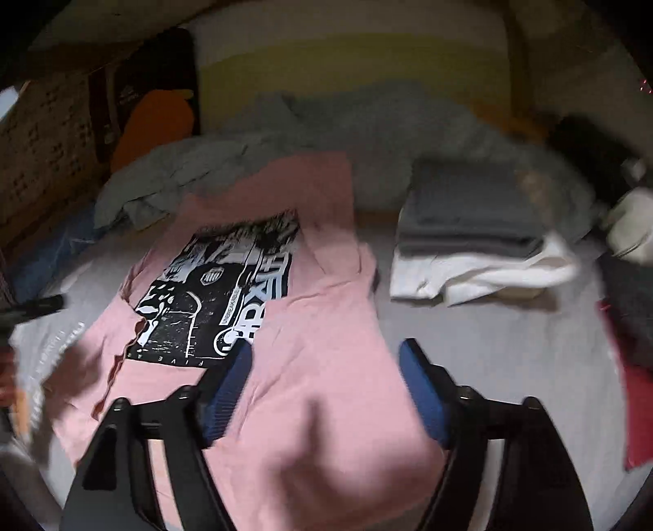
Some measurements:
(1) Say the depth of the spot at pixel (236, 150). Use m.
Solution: 0.596
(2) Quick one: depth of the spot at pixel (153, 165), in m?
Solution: 0.620
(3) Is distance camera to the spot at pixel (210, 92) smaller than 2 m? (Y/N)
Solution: Y.
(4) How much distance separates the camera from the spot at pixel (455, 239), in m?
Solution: 0.230
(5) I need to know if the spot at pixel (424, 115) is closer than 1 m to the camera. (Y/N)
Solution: Y.
